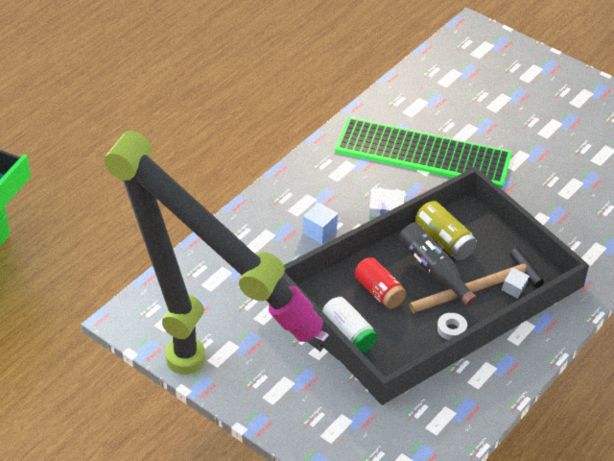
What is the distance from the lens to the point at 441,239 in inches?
129.69

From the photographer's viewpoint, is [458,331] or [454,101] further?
[454,101]

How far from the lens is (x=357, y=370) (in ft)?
9.980

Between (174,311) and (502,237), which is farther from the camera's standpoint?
(502,237)

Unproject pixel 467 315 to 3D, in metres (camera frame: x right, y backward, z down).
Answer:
(0.366, -3.194, 0.194)

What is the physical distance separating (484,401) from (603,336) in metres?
1.194

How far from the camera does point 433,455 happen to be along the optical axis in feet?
9.603

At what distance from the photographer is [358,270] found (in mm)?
3220

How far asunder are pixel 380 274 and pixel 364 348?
7.61 inches

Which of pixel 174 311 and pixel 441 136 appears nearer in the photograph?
pixel 174 311

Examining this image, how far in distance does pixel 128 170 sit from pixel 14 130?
2117mm

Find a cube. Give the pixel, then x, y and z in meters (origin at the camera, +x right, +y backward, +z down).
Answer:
[319, 223], at (0.031, -3.310, -0.017)

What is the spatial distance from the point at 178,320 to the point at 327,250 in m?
0.461

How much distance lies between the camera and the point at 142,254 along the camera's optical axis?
430.1cm

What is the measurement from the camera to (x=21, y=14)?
5.122m

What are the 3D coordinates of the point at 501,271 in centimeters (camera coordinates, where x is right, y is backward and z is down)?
(45.3, -326.4, 9.5)

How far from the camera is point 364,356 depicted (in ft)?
9.878

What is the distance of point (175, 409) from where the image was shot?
389.5 cm
